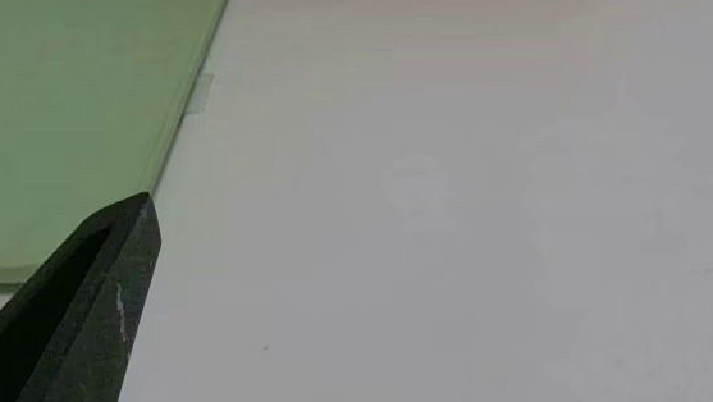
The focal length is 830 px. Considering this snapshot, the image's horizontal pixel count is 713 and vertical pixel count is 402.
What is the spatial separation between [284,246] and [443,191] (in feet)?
0.201

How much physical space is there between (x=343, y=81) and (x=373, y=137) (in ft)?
0.147

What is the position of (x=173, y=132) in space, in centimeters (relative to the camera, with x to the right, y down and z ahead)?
(-7.0, -2.6, 32.6)

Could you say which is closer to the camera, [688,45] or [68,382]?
[68,382]

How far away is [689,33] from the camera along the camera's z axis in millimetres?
382

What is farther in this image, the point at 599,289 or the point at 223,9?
the point at 223,9

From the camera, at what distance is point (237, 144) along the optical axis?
1.066 ft

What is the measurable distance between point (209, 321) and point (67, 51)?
189 millimetres

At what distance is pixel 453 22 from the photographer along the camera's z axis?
1.308 feet

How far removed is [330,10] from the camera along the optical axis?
0.412m

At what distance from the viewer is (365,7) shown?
1.358 ft

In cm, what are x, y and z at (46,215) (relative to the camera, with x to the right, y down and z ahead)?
(-10.7, 0.6, 29.4)

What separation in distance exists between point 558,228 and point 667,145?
2.70 inches

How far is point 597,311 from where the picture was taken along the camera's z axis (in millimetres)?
247

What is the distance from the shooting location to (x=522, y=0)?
1.357 ft

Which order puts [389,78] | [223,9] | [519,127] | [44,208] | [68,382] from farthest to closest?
[223,9] → [389,78] → [519,127] → [44,208] → [68,382]

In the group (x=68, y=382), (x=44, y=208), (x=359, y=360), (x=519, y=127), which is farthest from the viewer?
(x=519, y=127)

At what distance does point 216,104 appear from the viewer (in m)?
0.348

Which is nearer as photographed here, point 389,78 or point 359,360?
point 359,360

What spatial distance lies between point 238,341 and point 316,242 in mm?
48

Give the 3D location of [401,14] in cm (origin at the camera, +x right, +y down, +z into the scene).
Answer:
(2.2, -8.9, 40.5)

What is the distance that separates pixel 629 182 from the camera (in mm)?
296
